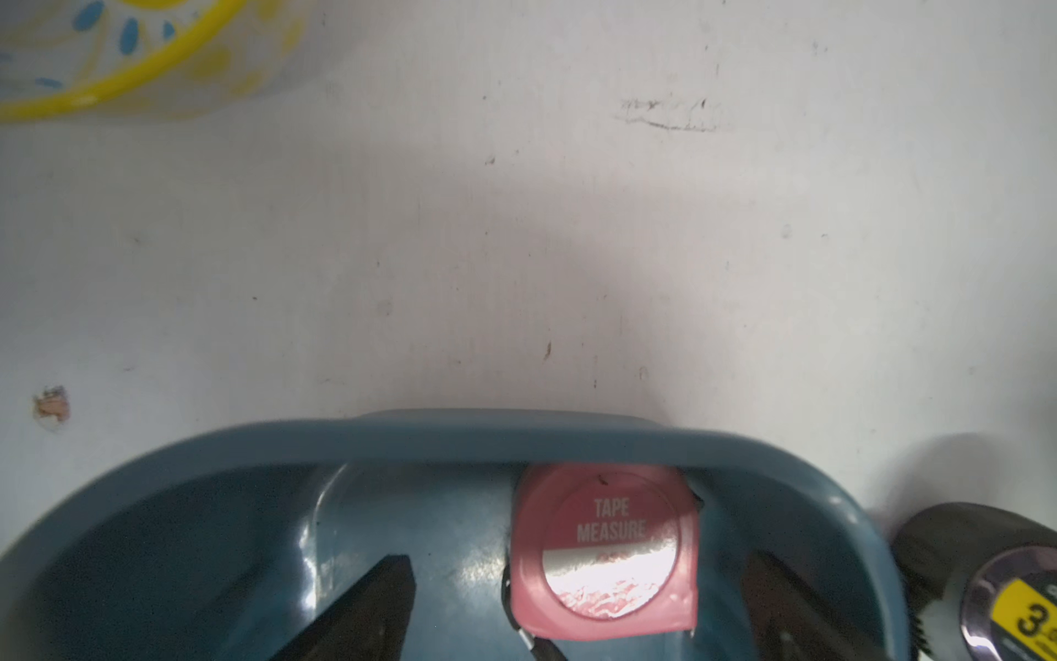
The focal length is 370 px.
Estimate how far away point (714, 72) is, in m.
0.13
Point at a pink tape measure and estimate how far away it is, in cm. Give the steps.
Position in the image: (606, 543)
Edge pixels: (510, 550), (698, 554)
Apparent size = sqrt((698 - 510)^2 + (554 - 550)^2) = 188 px
True size ≈ 5.3 cm
Distance = focal length * true size / apparent size = 370 * 5.3 / 188 = 10.4 cm
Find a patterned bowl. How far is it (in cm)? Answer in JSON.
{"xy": [114, 50], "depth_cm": 8.9}
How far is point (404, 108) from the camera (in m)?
0.12
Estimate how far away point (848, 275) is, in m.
0.14
